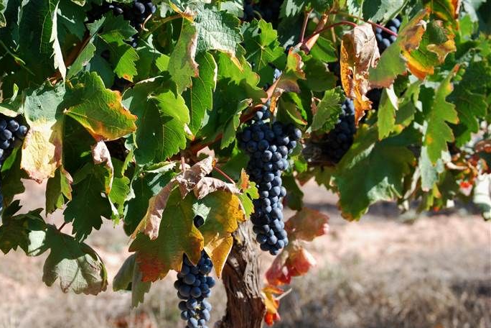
Relative to the camera, the yellowing grape leaf at pixel (358, 65) sits at a depth of 119 cm.
The point at (475, 159) and the green grape leaf at pixel (61, 251) sit about 65 cm from each other.
Between the point at (475, 159) and the point at (250, 163), the one more in the foreground is the point at (250, 163).
The camera depth at the green grape leaf at pixel (61, 251) is 122 cm.
Depth-wise, of the point at (387, 166) and the point at (48, 153), the nearer is the point at (48, 153).
